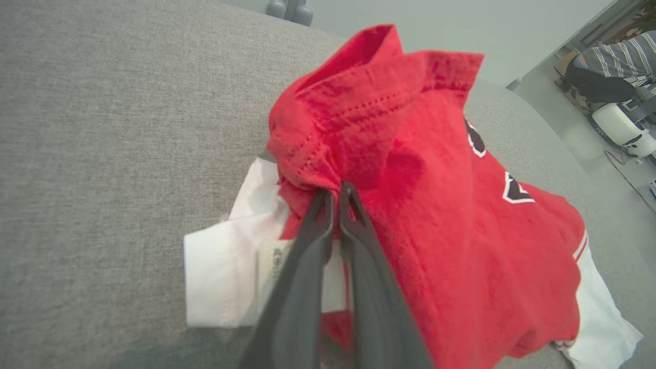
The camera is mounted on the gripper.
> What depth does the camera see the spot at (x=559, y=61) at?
I'd say 2.105 metres.
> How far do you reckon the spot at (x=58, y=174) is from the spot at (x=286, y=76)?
I get 0.139 metres.
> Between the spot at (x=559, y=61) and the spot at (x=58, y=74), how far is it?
I get 3.101 metres.
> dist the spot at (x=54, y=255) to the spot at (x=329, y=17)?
Roughly 0.647 metres.
